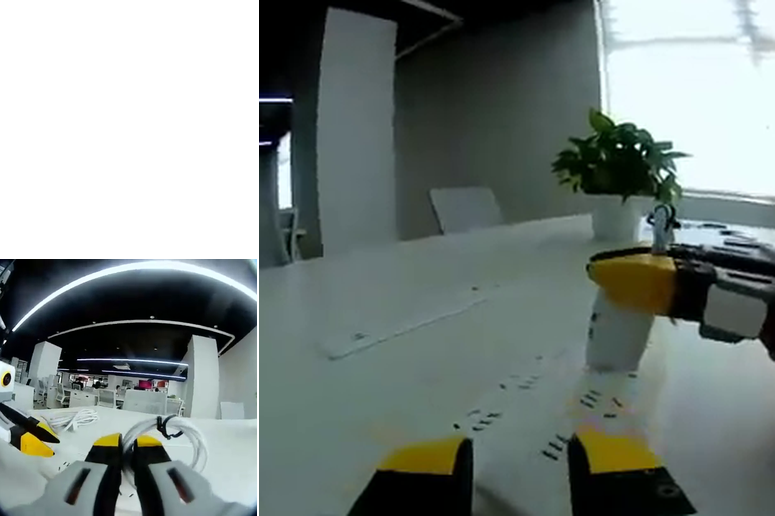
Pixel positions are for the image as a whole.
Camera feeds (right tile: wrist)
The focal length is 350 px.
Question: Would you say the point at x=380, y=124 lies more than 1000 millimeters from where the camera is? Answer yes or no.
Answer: yes

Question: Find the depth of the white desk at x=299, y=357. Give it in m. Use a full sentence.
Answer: From the viewpoint of this photo, the white desk at x=299, y=357 is 0.272 meters away.

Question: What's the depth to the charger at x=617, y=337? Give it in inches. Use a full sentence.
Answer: The distance from the camera to the charger at x=617, y=337 is 7.9 inches.

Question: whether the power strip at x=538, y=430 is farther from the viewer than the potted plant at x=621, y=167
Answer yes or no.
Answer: no

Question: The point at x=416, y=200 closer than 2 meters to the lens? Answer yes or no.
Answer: no

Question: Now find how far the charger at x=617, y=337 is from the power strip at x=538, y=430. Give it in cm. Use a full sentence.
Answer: The distance from the power strip at x=538, y=430 to the charger at x=617, y=337 is 8.0 centimeters.

